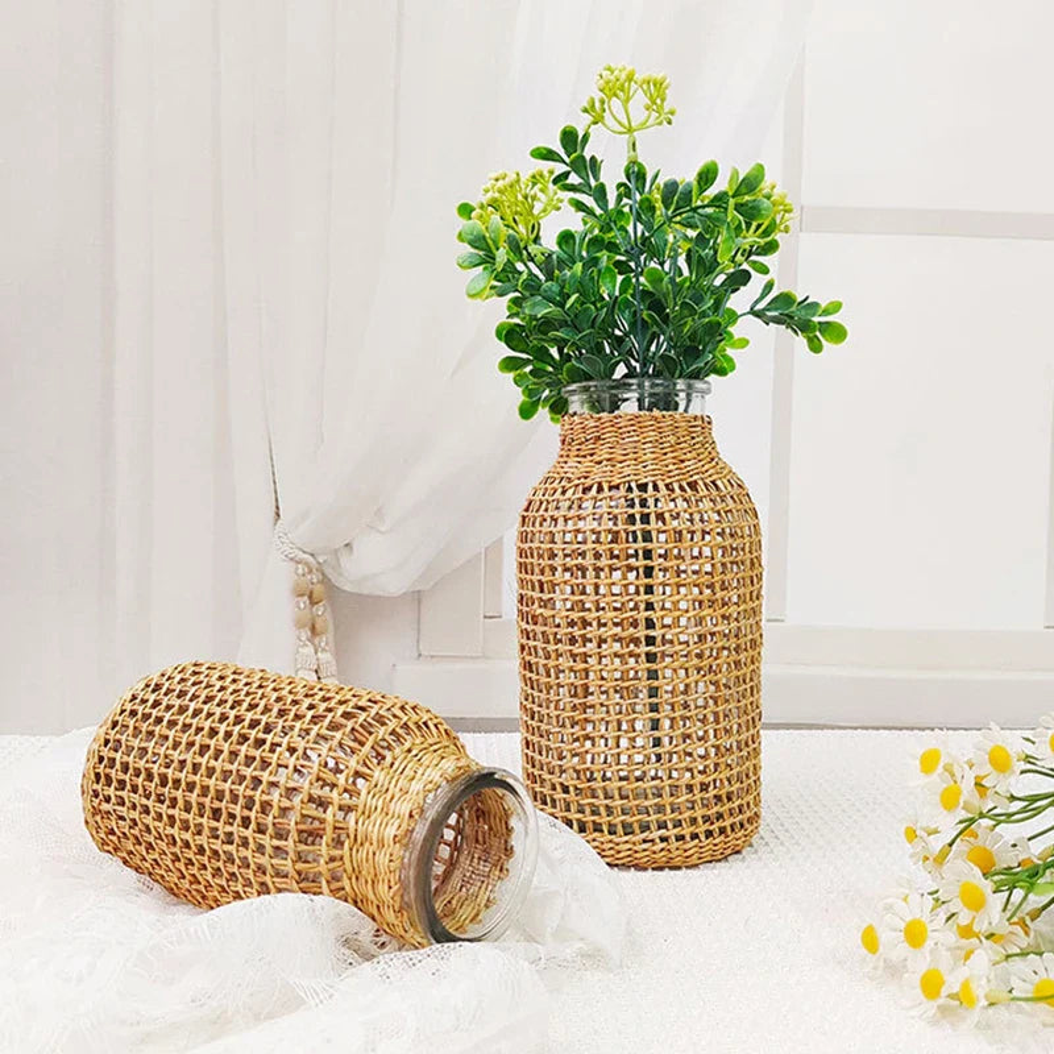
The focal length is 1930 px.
Question: How far is it from the glass vase rim seen at 431,843 over to the vase mouth opening seen at 471,858? No need to be exact.
Answer: About 5 centimeters

Question: Work out whether the upright woven vase seen at 643,639 or the glass vase rim seen at 431,843 is the more distant one.
Answer: The upright woven vase

Question: Along the viewing direction, how far away is the green artificial plant seen at 629,258? No need to be exact.
Answer: About 83 centimeters

Question: Where along the depth axis is the vase mouth opening seen at 471,858, counting from the camera? No need to be exact.
Answer: About 71 centimeters

Question: Which is closer to the camera if you compare pixel 729,676 and pixel 212,737?
Answer: Pixel 212,737

Question: Find the depth of pixel 386,277. No need to be exact.
Answer: About 122 centimeters

Question: Kindly provide the distance between pixel 729,676 and the green artificial plant seen at 629,258. No need to be exact.
Answer: About 18 centimeters

